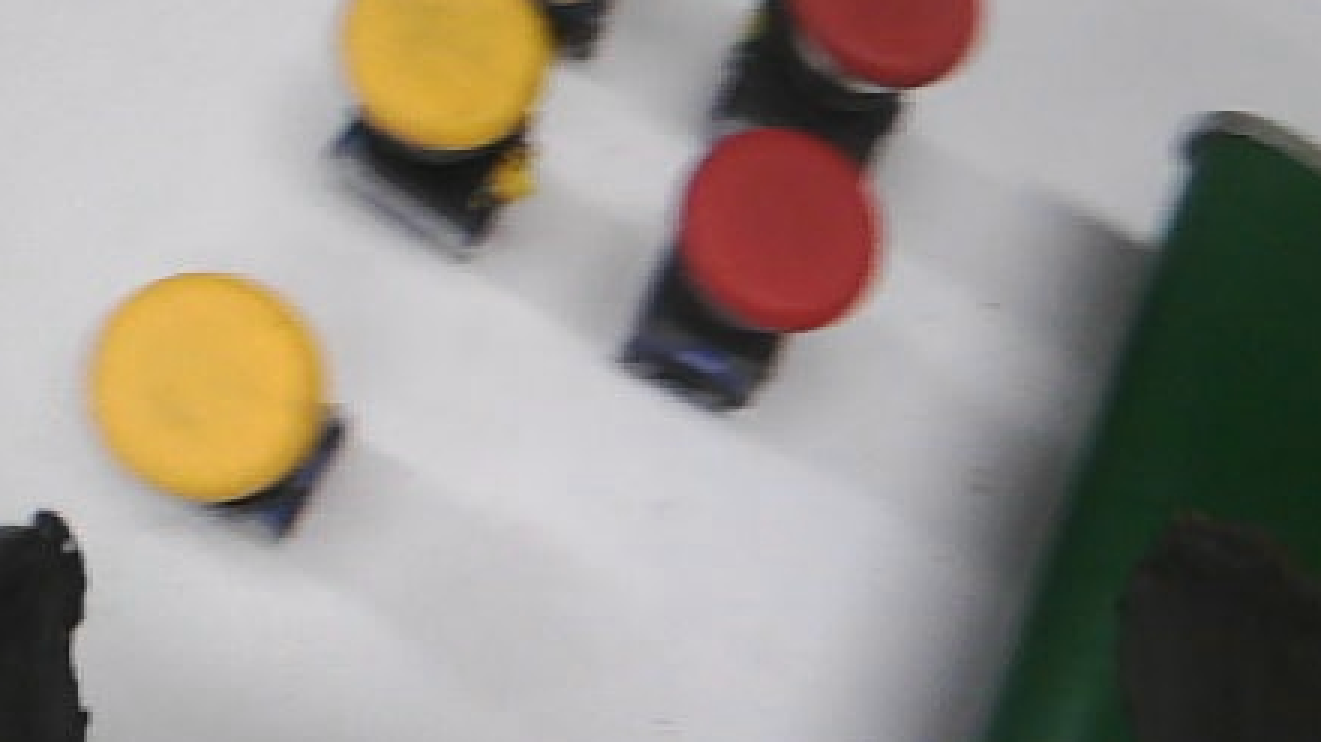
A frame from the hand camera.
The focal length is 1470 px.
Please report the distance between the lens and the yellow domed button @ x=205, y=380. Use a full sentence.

The yellow domed button @ x=205, y=380 has a depth from the camera of 23.8 centimeters.

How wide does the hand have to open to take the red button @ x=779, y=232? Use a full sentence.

To fit around the red button @ x=779, y=232, the fingers should spread 3.6 centimeters.

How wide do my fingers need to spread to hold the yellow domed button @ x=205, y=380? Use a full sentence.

The yellow domed button @ x=205, y=380 is approximately 3.6 centimeters in width.

